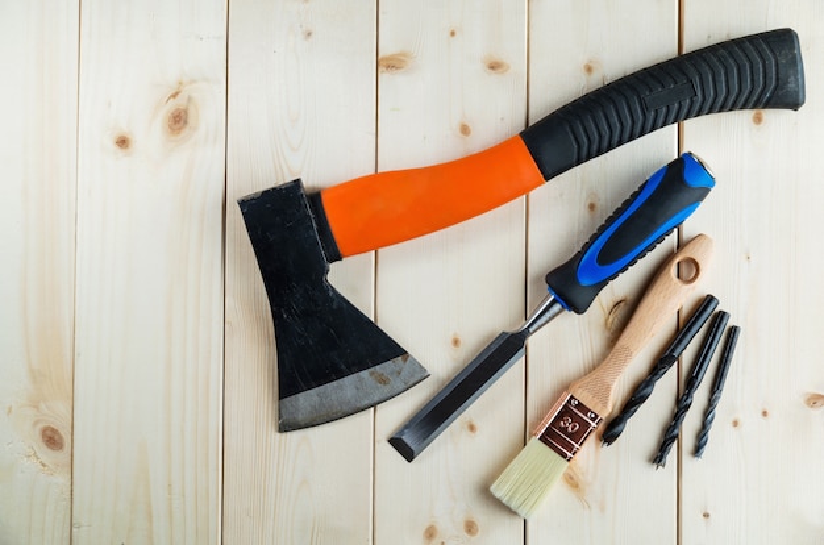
Input: Would a 2 in slot accommodate the chisel widthwise? Format: JSON
Output: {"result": true}
Input: Give me the range from the camera to the paintbrush. (Unit: inches) Format: JSON
Output: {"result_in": 27.4}
Input: Tell me the distance between the black drill bit at pixel [691, 386] and the chisel at pixel [571, 287]. (Unit: inches) Format: JSON
Output: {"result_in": 4.1}
Input: I'm about to grab the axe handle at pixel [564, 140]. How wide is it? (Unit: inches) Format: JSON
Output: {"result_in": 1.4}
